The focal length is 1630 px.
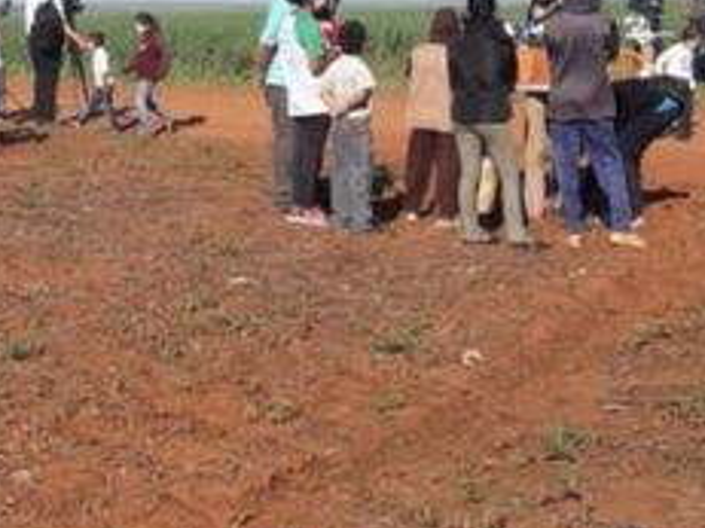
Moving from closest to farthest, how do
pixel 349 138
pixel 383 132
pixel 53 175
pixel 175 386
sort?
1. pixel 175 386
2. pixel 349 138
3. pixel 53 175
4. pixel 383 132

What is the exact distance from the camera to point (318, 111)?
12.1m

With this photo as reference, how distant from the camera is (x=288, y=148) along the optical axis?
12640mm

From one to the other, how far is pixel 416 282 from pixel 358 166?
183cm

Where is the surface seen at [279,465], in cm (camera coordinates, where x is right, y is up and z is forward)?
(-31, -84, 686)

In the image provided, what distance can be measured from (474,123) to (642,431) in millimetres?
4225

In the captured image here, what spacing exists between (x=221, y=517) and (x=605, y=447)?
6.06 feet

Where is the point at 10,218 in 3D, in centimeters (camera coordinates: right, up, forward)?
(-264, 35, 1247)

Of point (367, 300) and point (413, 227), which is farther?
point (413, 227)

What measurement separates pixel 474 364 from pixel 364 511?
2.32 meters

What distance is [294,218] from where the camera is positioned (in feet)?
41.1

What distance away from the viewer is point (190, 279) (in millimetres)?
10341

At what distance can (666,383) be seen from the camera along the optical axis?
27.1 ft

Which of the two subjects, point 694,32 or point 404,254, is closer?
point 404,254

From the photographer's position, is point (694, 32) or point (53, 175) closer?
point (53, 175)

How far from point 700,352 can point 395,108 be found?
43.6 feet

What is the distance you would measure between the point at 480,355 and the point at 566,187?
3367mm

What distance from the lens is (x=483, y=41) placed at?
11.0 meters

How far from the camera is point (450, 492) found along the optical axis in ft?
21.6

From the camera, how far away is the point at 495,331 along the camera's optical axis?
30.5 ft

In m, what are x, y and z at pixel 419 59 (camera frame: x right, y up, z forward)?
(0.48, 1.47, 11.85)

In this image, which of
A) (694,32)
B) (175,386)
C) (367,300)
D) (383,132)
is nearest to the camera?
(175,386)

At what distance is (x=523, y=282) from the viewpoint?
1050 centimetres
